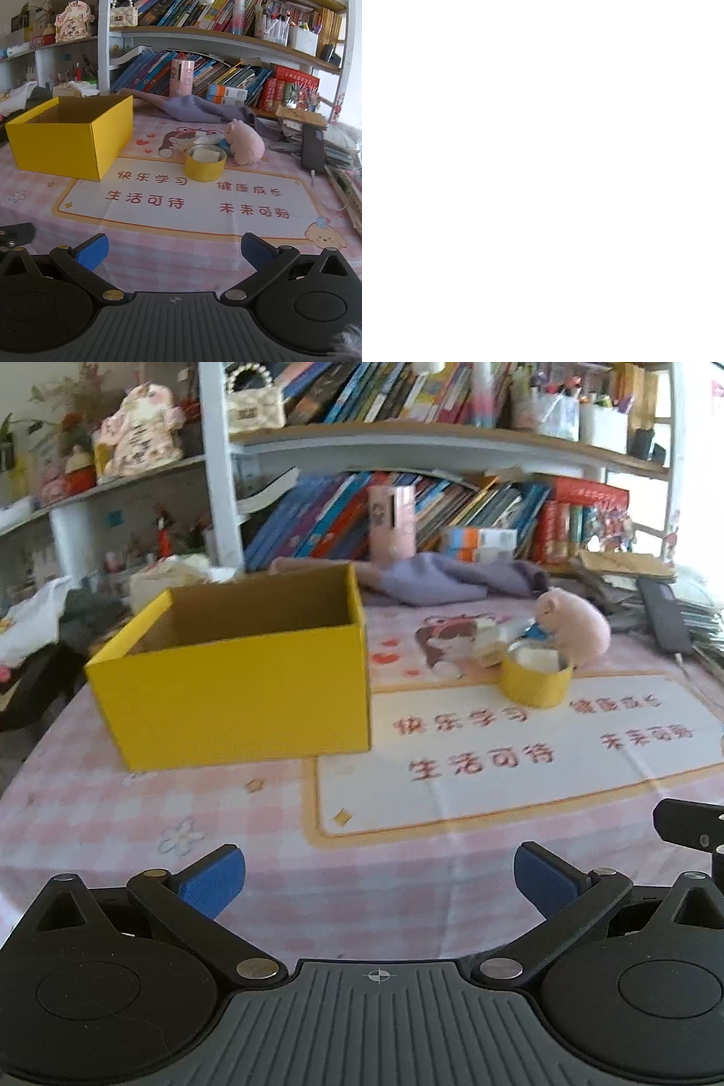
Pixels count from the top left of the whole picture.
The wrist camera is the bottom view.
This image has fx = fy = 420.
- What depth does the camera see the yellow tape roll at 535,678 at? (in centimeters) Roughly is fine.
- 40 centimeters
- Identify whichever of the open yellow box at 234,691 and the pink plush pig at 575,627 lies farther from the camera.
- the pink plush pig
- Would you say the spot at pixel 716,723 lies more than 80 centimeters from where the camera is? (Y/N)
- N
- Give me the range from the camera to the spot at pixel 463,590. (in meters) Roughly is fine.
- 0.67 meters
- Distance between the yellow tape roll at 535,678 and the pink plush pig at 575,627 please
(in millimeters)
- 131 millimeters
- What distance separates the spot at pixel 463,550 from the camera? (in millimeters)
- 733 millimeters
